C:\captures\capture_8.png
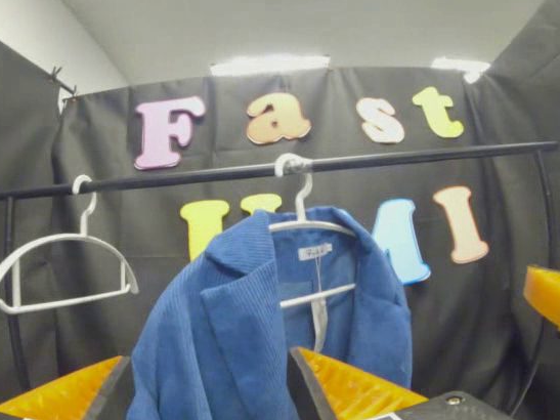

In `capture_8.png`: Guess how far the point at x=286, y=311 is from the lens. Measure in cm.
37.0 centimeters.

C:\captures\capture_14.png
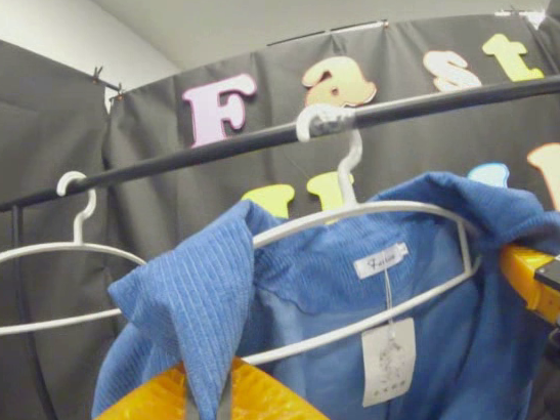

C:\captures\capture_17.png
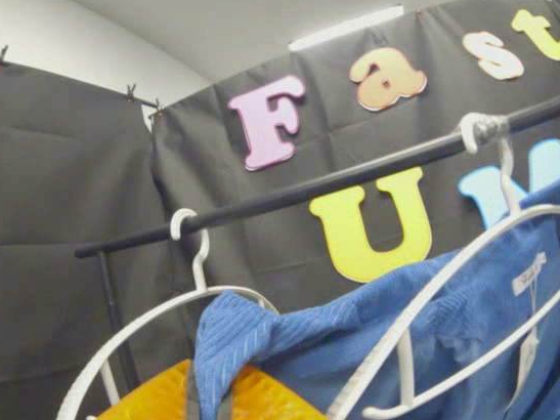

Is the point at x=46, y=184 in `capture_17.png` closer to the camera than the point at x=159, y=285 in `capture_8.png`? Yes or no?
Yes.

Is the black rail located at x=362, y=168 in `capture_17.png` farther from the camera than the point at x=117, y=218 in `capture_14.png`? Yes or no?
No.

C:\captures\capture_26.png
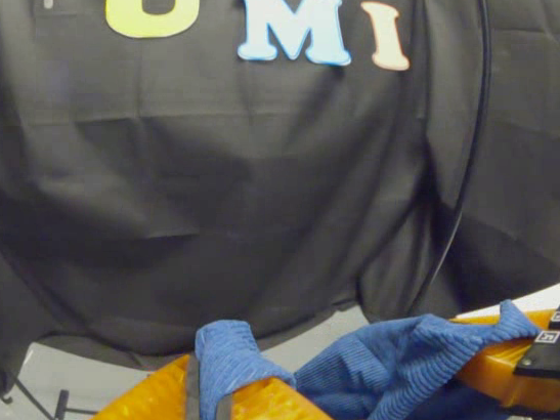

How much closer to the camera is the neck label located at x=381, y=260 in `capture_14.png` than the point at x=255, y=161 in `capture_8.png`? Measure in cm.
83.5 centimeters.

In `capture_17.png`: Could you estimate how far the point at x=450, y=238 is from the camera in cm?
75.4 centimeters.

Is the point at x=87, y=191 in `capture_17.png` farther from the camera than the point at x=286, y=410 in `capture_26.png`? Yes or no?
Yes.

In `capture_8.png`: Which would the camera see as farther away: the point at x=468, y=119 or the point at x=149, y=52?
The point at x=149, y=52.

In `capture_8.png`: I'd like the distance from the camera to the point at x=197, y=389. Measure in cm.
23.6 centimeters.

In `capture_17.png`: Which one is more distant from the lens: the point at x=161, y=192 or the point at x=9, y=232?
The point at x=161, y=192.

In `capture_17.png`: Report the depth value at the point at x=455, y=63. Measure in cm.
83.1 centimeters.

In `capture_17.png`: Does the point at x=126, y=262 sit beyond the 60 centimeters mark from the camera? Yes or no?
Yes.

